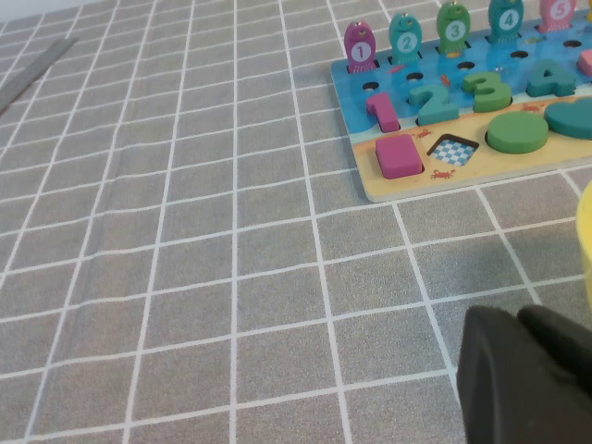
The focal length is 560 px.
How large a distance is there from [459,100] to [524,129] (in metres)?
0.059

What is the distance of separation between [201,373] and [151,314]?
51 mm

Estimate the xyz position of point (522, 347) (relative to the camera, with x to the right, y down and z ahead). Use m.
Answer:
(0.037, 0.019, 0.093)

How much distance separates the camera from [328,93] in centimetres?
42.9

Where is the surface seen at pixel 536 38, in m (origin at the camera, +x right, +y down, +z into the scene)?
(0.177, -0.141, 0.420)

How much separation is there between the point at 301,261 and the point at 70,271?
0.138 m

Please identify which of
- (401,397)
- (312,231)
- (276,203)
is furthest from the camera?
(276,203)

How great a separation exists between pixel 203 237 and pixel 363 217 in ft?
0.311

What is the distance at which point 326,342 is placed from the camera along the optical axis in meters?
0.262

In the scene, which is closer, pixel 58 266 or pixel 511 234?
pixel 511 234

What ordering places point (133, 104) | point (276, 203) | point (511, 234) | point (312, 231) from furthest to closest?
point (133, 104)
point (276, 203)
point (312, 231)
point (511, 234)

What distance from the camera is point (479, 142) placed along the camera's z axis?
0.343 meters

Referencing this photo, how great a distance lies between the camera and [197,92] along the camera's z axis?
0.469m

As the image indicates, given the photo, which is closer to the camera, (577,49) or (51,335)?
(51,335)

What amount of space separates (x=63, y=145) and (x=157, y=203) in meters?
0.131

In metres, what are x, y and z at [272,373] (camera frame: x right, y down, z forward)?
(-0.011, 0.066, 0.255)

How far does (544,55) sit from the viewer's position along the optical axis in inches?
15.82

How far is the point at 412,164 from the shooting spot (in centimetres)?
32.8

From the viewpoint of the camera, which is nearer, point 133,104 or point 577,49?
point 577,49

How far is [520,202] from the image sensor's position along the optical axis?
0.307 meters

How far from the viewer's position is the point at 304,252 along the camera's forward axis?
308 millimetres

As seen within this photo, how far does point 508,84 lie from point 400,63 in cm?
8.6

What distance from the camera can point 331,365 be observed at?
252 mm
